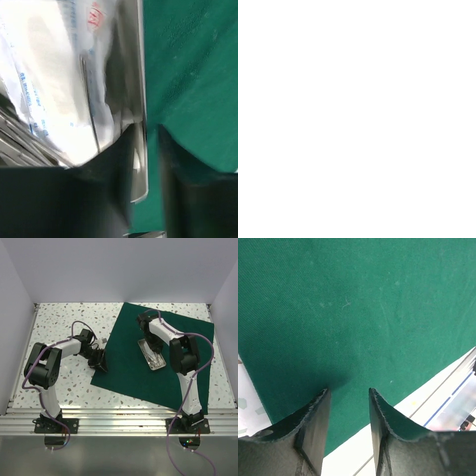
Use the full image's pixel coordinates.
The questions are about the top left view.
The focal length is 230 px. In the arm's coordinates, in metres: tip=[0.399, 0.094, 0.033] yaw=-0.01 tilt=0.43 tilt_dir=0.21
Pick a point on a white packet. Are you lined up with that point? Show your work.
White packet: pixel (44, 57)
Going straight down, the gripper lands at: (139, 116)
Error right in the image: about -0.044 m
Error up in the image: about 0.058 m
Image right, in the arm's axes = (cos(yaw), sin(yaw)) = (cos(-0.01), sin(-0.01)) = (1.000, -0.010)
Image up, in the arm's axes = (-sin(yaw), cos(yaw)) = (0.010, 1.000)
Move = error right * image right + error up * image up = -0.044 * (1.000, -0.010) + 0.058 * (0.010, 1.000) = (-0.043, 0.058) m
Target = tip + move = (0.399, 0.094) + (-0.043, 0.058) = (0.356, 0.152) m
Distance to move = sqrt((-0.043)^2 + 0.058^2) = 0.072 m
Lined up (within 0.02 m)? 0.072 >= 0.02, so no
